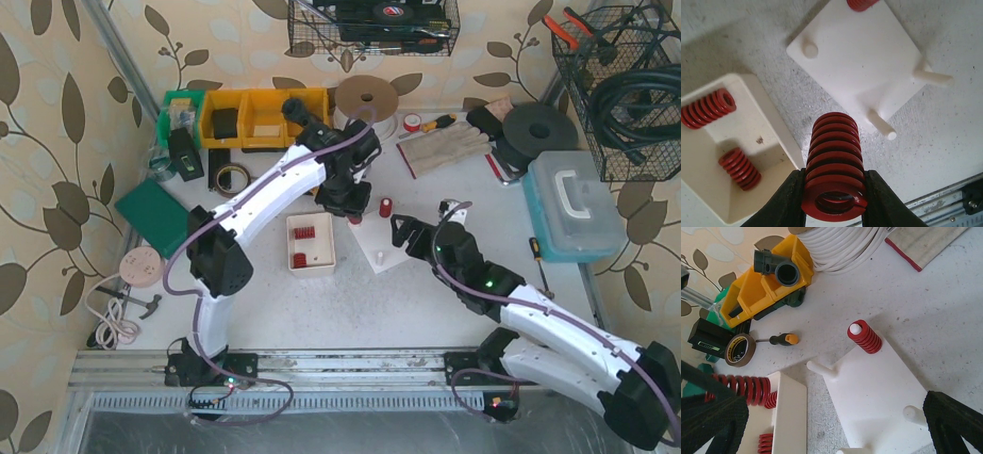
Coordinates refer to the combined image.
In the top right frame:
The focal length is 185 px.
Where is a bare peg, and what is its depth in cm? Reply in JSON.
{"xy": [881, 125], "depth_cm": 21.4}
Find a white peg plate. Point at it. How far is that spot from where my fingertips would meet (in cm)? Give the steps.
Where the fingertips would meet: at (836, 180), depth ≈ 9.5 cm
White peg plate: at (865, 57), depth ≈ 22.6 cm
Forward = object depth - fingertip depth = 22.6 - 9.5 = 13.1 cm
Right of the fingertips ≈ 3.7 cm
Down from the fingertips ≈ -10.6 cm
Total distance = √(forward² + right² + down²) = √(13.1² + 3.7² + (-10.6)²) = 17.3 cm
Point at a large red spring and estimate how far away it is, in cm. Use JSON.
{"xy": [834, 161], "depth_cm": 8.4}
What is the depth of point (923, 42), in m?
0.24
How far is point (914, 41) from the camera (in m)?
0.24
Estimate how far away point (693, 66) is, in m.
0.21
